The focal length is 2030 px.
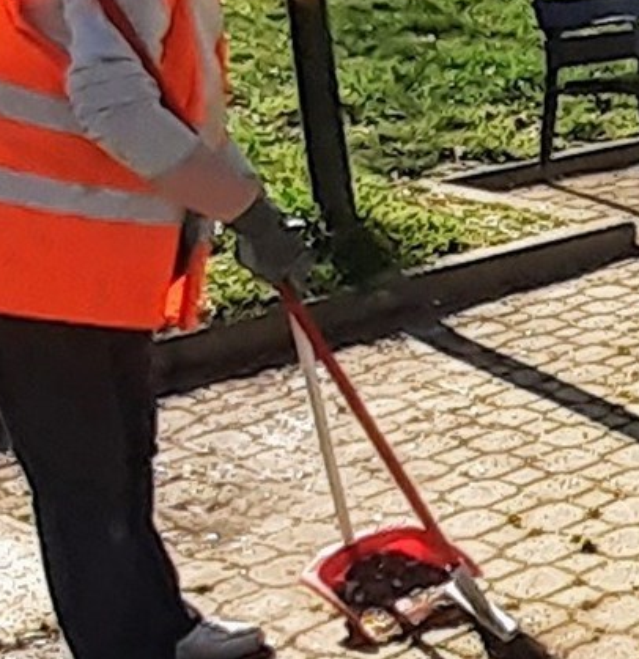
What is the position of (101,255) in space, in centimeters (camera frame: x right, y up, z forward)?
(-39, 13, 359)

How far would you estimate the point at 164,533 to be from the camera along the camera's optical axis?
5.16 meters

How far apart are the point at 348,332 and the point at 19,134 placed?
3.35 metres

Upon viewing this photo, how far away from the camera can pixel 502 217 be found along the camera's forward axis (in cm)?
785

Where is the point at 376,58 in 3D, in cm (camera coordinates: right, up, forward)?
(31, 147, 1102)

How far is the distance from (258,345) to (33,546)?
5.51 feet

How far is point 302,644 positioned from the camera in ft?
14.6

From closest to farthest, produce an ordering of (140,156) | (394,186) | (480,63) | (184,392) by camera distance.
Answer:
(140,156) → (184,392) → (394,186) → (480,63)

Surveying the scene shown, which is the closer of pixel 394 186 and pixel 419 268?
pixel 419 268

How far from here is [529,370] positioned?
6404mm

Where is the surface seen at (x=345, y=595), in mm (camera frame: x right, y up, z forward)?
(57, -583, 4474)

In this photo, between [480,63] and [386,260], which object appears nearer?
[386,260]

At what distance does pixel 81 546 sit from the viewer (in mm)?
3829

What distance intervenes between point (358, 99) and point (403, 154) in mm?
1002

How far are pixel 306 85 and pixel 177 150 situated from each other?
391 cm

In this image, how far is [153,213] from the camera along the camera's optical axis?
361 cm

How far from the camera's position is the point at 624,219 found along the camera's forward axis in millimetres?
7999

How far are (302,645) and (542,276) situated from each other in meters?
3.25

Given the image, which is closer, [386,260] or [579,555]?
[579,555]

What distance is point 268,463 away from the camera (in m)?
5.67

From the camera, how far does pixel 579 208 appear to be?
8411mm

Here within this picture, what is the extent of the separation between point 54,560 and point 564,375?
2789 mm

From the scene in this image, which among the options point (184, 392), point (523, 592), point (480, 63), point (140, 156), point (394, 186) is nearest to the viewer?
point (140, 156)
